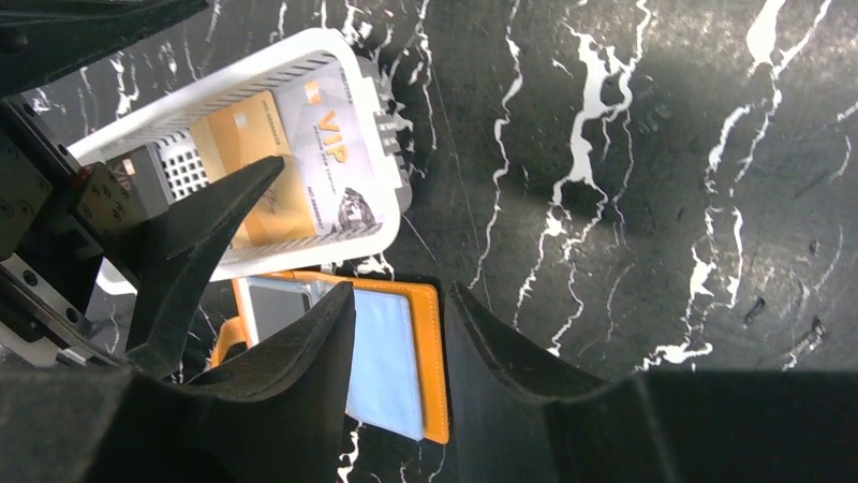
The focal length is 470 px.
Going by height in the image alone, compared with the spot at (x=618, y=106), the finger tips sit lower.
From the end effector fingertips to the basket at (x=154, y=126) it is 217 millimetres.
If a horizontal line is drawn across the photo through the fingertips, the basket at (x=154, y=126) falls above it.
